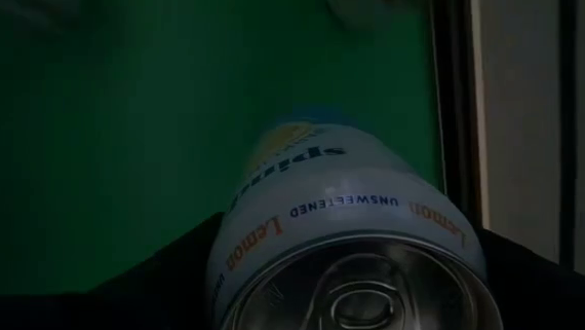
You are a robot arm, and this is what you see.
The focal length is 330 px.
From the viewpoint of this photo, the point at (467,39) is twenty-seven centimetres away.
The point at (340,41) is at a depth of twenty-seven centimetres.
Comparing how far the lemon can seen at (348,248) and the point at (222,63) are from the camera, the farther is the point at (222,63).
The camera is separated from the point at (66,176) by twenty-five centimetres.
The point at (358,38) and the lemon can seen at (348,248) sit about twenty-four centimetres from each other.
The z-distance from the camera to the point at (358,38) is twenty-seven centimetres.
The real-world distance between the point at (467,39) and the point at (340,41) is approximately ten centimetres.
